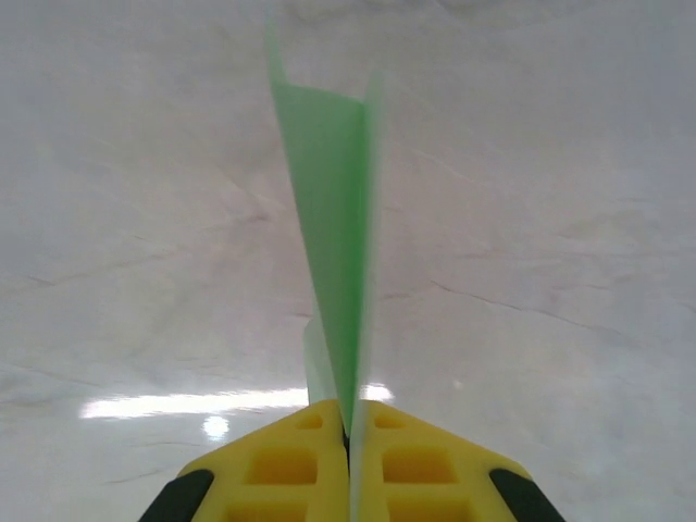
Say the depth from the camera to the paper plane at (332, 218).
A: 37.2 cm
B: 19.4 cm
B
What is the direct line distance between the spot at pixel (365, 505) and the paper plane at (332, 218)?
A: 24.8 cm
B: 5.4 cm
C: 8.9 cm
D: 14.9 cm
D
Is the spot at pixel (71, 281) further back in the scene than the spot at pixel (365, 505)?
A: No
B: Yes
B
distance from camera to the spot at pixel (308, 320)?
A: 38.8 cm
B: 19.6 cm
B
